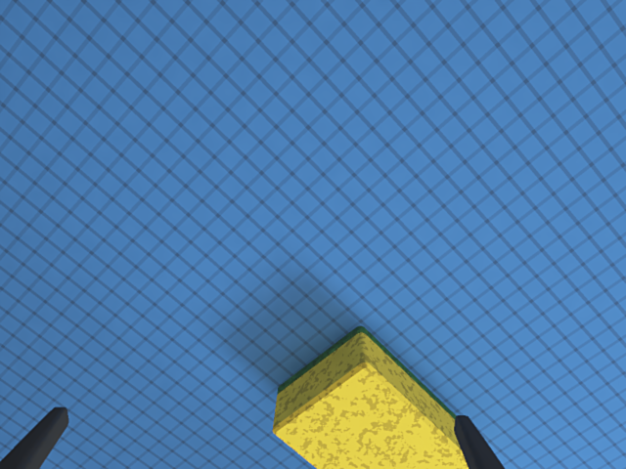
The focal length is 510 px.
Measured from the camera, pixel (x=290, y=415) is 26.7cm away.
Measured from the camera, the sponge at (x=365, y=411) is 26.3cm away.
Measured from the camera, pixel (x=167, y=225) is 26.4cm away.
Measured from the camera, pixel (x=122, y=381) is 30.4cm away.
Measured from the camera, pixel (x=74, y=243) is 27.0cm away.
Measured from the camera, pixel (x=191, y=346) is 29.3cm away.
